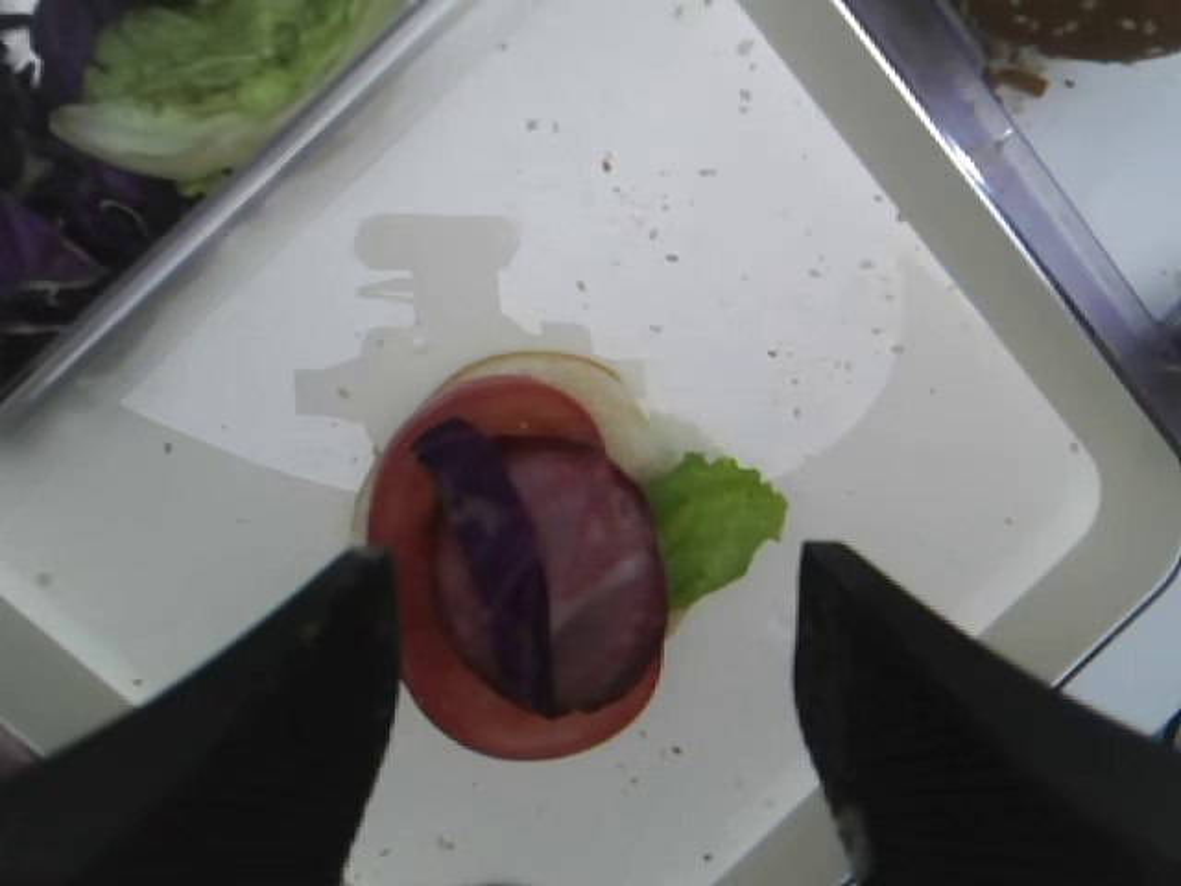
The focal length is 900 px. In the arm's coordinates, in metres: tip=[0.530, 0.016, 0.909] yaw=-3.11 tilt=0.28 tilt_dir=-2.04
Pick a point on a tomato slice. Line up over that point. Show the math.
Tomato slice: pixel (510, 405)
Where the gripper would land: (544, 477)
Error right in the image ~ -0.007 m
Error up in the image ~ 0.016 m
Image right, in the arm's axes = (cos(yaw), sin(yaw)) = (cos(-3.11), sin(-3.11)) = (-1.000, -0.032)
Image up, in the arm's axes = (-sin(yaw), cos(yaw)) = (0.032, -1.000)
Move = error right * image right + error up * image up = -0.007 * (-1.000, -0.032) + 0.016 * (0.032, -1.000) = (0.008, -0.016) m
Target = tip + move = (0.530, 0.016) + (0.008, -0.016) = (0.538, 0.000) m
Distance to move = sqrt(0.008**2 + (-0.016)**2) = 0.018 m
Lined up before moving (within 0.02 m)? 0.018 < 0.02, so yes
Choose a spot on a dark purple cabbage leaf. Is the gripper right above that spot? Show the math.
Dark purple cabbage leaf: pixel (80, 216)
Where the gripper would land: (544, 477)
Error right in the image ~ -0.098 m
Error up in the image ~ 0.058 m
Image right, in the arm's axes = (cos(yaw), sin(yaw)) = (cos(-3.11), sin(-3.11)) = (-1.000, -0.032)
Image up, in the arm's axes = (-sin(yaw), cos(yaw)) = (0.032, -1.000)
Move = error right * image right + error up * image up = -0.098 * (-1.000, -0.032) + 0.058 * (0.032, -1.000) = (0.100, -0.055) m
Target = tip + move = (0.530, 0.016) + (0.100, -0.055) = (0.630, -0.039) m
Distance to move = sqrt(0.100**2 + (-0.055)**2) = 0.114 m
Lined up (within 0.02 m)? 0.114 >= 0.02, so no
